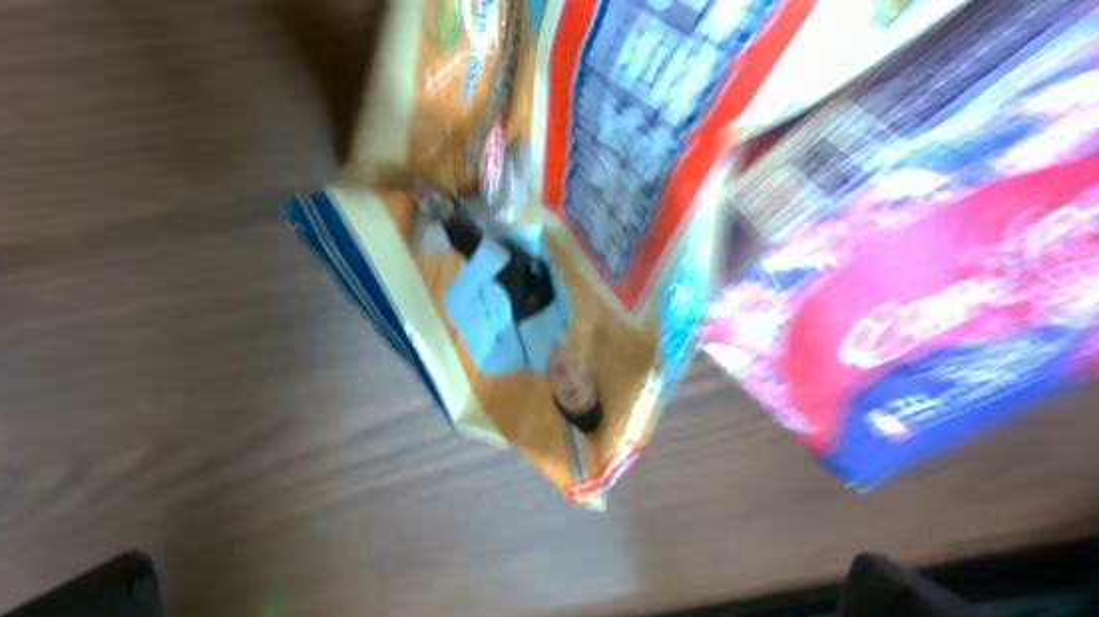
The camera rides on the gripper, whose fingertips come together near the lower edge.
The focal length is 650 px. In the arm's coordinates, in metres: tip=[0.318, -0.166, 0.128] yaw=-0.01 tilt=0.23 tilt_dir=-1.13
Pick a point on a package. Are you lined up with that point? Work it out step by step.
Package: at (510, 227)
Spot straight below the gripper: (452, 280)
Error right in the picture ~ 0.018 m
Error up in the picture ~ 0.004 m
Picture right, in the arm's axes = (cos(yaw), sin(yaw)) = (cos(-0.01), sin(-0.01)) = (1.000, -0.010)
Picture up, in the arm's axes = (-sin(yaw), cos(yaw)) = (0.010, 1.000)
Move = error right * picture right + error up * picture up = 0.018 * (1.000, -0.010) + 0.004 * (0.010, 1.000) = (0.018, 0.004) m
Target = tip + move = (0.318, -0.166) + (0.018, 0.004) = (0.336, -0.162) m
Distance to move = sqrt(0.018**2 + 0.004**2) = 0.018 m
Lined up (within 0.02 m)? 0.018 < 0.02, so yes
